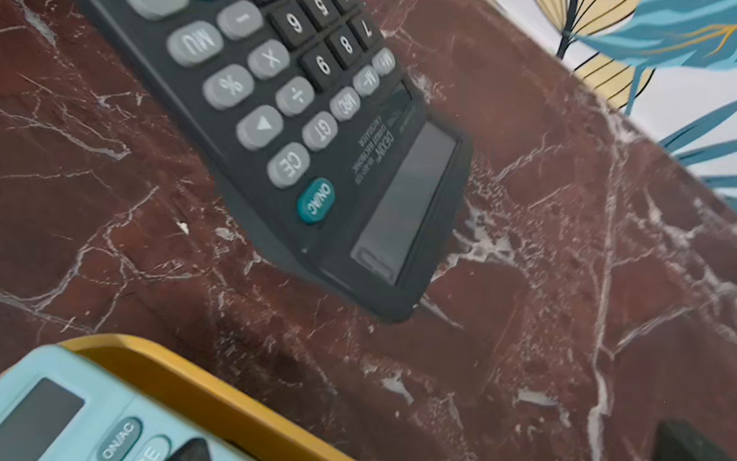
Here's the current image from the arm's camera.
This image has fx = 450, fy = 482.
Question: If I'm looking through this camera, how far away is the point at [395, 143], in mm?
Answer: approx. 197mm

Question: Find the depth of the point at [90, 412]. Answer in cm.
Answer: approx. 21.5cm

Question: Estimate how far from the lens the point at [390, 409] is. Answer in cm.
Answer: approx. 32.6cm

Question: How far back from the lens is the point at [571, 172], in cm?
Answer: approx. 45.0cm

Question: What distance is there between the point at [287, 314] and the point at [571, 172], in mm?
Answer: approx. 312mm

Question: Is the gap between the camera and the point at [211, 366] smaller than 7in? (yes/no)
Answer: no

